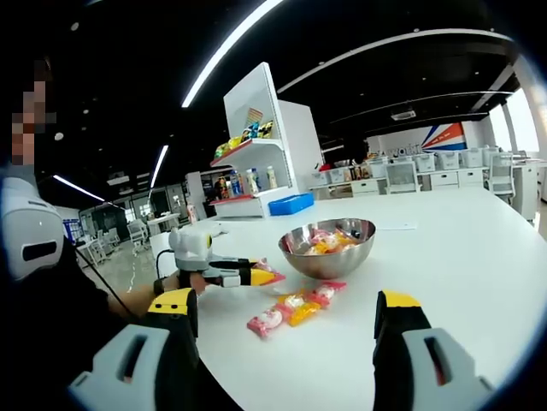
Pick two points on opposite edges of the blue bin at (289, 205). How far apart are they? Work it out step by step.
Real span ≈ 33.1 cm
Opposite edges: (269, 211), (314, 198)
Apparent span = sqrt((314 - 269)^2 + (211 - 198)^2) = 47 px
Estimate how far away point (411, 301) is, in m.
0.07
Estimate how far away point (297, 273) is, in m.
0.39
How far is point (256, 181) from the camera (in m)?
1.52
